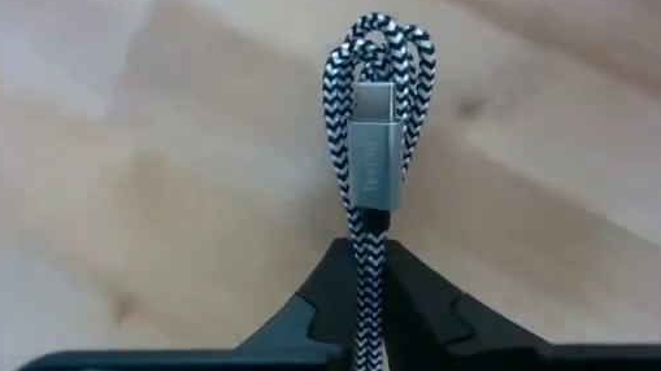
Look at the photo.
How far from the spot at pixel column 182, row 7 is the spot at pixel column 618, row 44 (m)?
~0.118 m

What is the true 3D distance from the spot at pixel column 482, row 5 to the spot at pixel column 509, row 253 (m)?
Roughly 0.067 m.

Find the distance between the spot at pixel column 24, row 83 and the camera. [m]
It's 0.130 m away.

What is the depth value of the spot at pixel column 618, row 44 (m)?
Depth: 0.107 m.

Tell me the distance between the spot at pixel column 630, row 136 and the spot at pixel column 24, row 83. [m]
I get 0.175 m.

